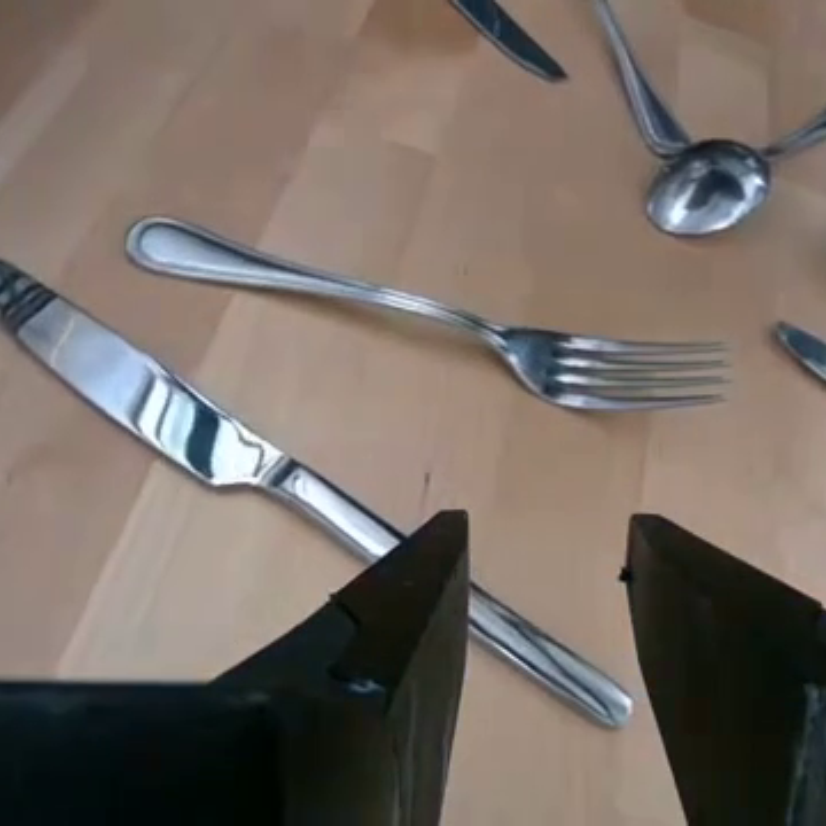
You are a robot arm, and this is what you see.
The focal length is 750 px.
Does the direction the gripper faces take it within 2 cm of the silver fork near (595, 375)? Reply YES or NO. NO
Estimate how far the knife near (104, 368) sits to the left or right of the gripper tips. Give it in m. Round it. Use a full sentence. To line the gripper up with the knife near (104, 368), it needs to move 0.11 m to the left.
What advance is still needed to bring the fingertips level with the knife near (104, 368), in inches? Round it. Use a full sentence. The knife near (104, 368) lies ahead of the gripper tips, along the gripper axis, by 4 in.
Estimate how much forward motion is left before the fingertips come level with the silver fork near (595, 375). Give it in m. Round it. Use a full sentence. The fingertips would draw level with the silver fork near (595, 375) after a forward move of 0.14 m.
